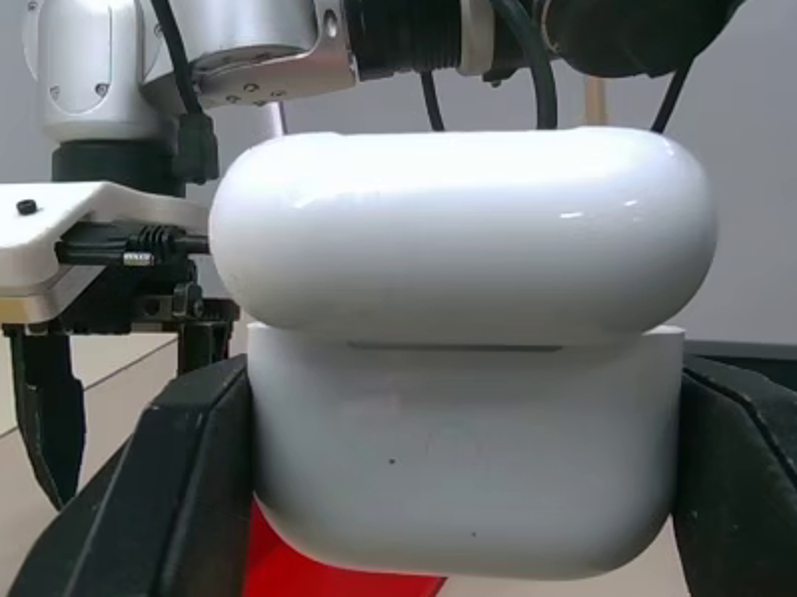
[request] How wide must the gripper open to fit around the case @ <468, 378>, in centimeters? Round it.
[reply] 5
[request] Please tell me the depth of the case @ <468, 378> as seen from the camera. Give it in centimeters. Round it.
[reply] 9
